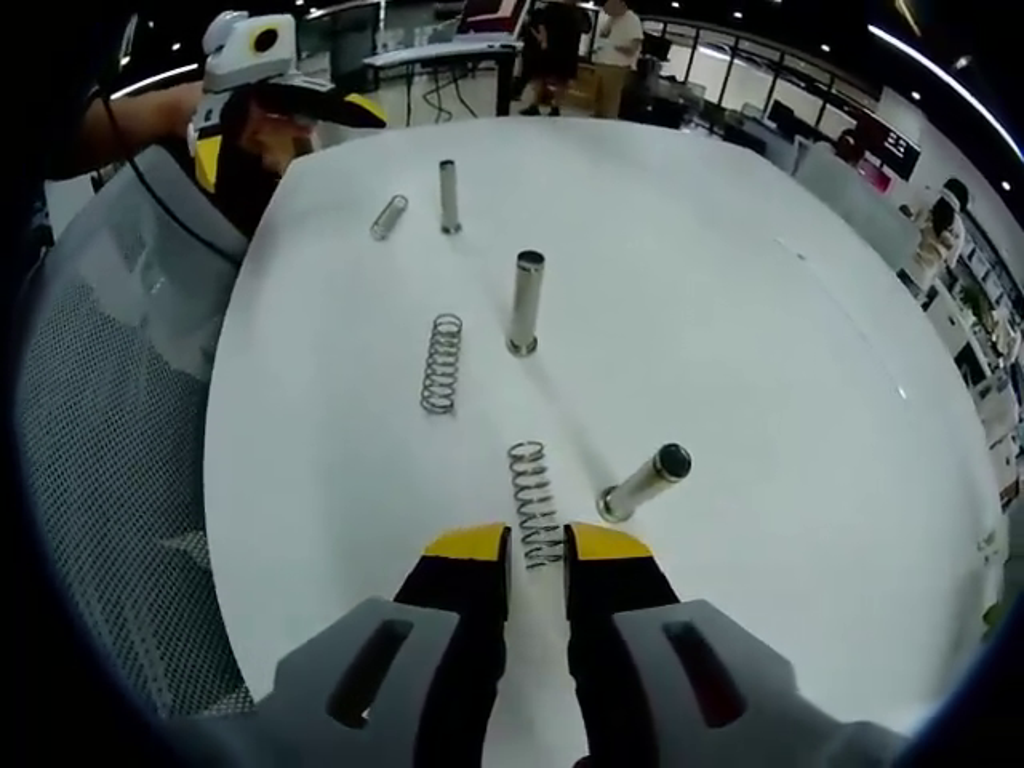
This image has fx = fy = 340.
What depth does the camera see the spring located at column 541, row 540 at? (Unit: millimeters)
The z-distance from the camera to the spring located at column 541, row 540 is 125 mm.
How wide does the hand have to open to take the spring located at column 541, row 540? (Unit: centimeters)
Width-wise, the spring located at column 541, row 540 comes in at 1.6 cm.
